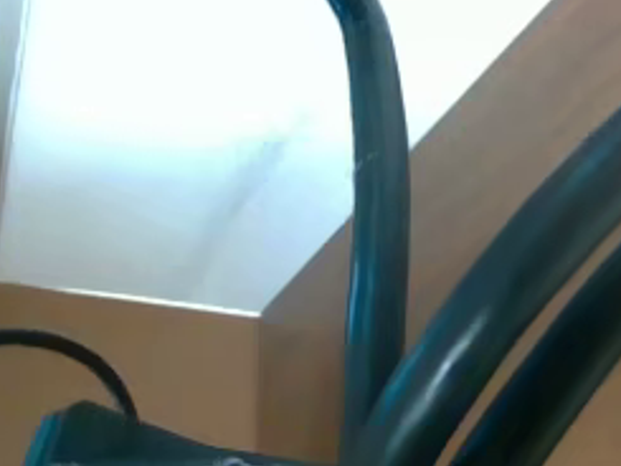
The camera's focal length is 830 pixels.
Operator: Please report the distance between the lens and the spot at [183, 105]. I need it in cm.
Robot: roughly 76.4 cm
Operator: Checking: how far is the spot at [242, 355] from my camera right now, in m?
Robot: roughly 1.145 m
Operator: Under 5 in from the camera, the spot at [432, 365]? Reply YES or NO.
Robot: YES
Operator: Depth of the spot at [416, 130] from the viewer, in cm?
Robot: roughly 78.7 cm
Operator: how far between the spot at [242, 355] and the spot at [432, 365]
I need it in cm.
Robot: roughly 109.4 cm
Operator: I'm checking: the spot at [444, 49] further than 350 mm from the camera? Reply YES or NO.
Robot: YES
